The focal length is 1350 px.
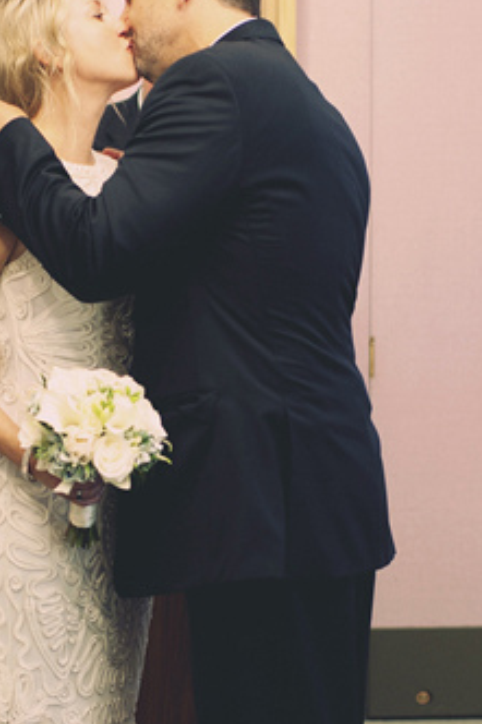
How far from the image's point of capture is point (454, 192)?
13.1ft

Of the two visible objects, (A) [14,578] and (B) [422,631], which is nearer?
(A) [14,578]

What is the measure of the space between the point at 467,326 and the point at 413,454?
408mm

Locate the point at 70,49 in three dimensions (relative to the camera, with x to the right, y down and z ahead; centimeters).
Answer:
(-26, -47, 205)

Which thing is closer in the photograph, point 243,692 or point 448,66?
point 243,692

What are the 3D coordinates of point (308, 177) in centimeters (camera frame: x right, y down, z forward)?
(9, -25, 188)

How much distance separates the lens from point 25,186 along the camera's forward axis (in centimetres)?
185

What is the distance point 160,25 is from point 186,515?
2.46 ft

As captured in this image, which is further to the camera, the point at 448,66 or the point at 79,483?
the point at 448,66

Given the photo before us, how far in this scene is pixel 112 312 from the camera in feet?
6.69

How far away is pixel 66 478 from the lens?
5.80 ft

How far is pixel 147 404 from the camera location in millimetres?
1773

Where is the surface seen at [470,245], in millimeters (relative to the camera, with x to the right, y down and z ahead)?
(663, -336, 4005)

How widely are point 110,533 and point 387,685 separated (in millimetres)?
2129

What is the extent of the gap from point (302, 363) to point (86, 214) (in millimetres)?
355

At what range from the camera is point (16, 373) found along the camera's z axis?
6.49 feet

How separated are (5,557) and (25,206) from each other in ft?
1.67

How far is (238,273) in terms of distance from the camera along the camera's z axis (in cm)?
185

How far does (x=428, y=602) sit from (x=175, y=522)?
7.60ft

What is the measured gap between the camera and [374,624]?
3951 mm

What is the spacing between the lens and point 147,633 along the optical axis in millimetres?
2270
